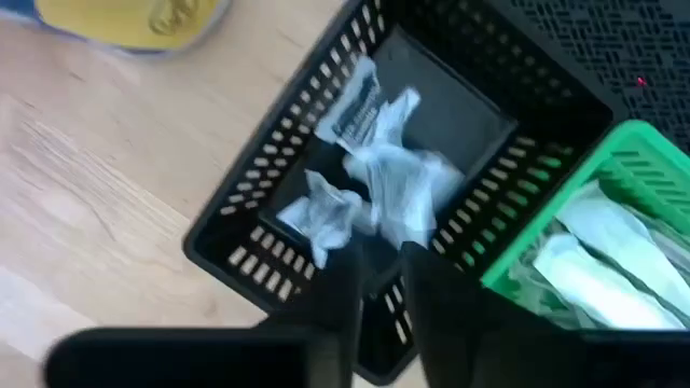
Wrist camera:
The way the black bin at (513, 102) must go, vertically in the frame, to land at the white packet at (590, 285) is down.
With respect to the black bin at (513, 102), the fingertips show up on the left side of the frame.
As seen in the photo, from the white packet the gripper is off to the left.
